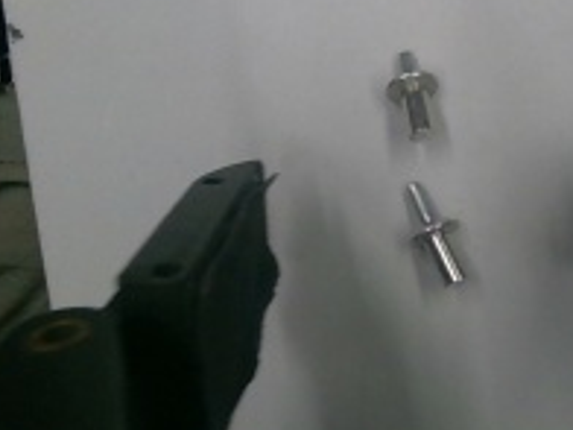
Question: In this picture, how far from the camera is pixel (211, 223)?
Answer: 78 mm.

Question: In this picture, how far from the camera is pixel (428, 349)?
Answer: 115 mm.

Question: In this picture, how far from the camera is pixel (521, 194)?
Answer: 109 mm.

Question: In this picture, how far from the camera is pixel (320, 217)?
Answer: 117 mm.

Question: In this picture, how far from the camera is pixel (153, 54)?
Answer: 121 mm.

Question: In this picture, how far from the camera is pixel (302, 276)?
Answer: 119 mm.

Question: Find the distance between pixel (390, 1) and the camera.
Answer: 111 mm.

